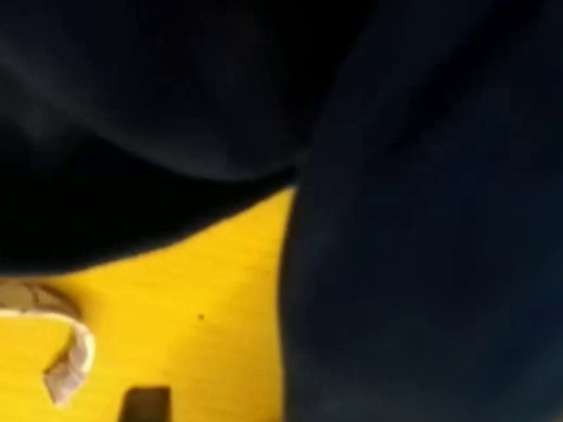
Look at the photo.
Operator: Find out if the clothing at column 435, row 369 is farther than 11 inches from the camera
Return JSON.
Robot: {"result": false}
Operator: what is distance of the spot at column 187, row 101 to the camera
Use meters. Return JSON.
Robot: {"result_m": 0.131}
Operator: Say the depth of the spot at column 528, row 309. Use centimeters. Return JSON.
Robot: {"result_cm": 11.0}
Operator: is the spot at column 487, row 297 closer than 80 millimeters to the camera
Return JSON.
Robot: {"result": false}
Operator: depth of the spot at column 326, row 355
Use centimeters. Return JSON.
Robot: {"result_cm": 12.4}
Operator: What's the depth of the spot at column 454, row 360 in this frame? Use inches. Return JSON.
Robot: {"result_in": 4.5}
